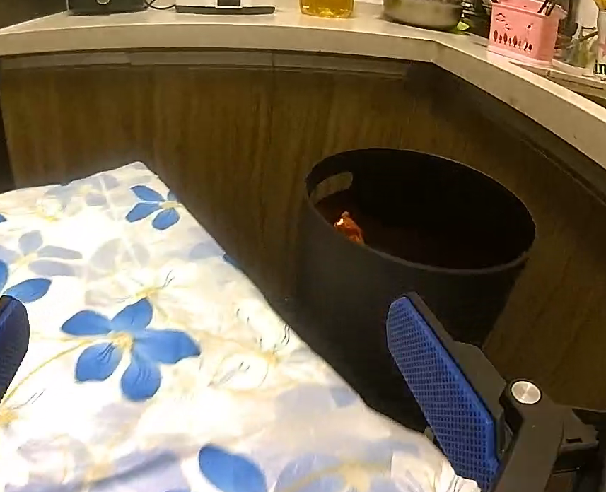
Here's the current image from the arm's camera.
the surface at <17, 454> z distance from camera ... 19.5 cm
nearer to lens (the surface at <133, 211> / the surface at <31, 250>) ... The surface at <31, 250>
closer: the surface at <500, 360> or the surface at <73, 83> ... The surface at <500, 360>
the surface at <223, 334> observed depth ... 32.8 cm
